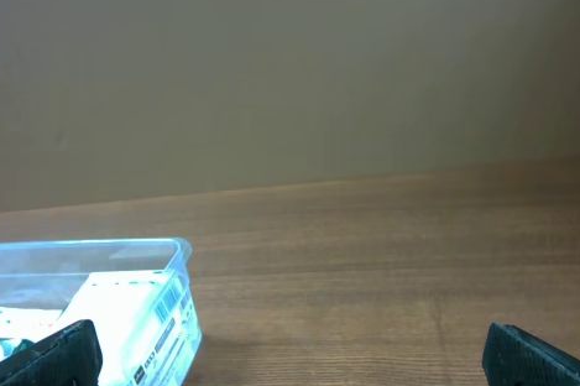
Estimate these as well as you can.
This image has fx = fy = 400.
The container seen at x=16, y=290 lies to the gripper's left.
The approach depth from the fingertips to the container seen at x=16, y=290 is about 9.1 in.
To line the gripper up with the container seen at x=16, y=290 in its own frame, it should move 10.7 in left and 6.6 in down.
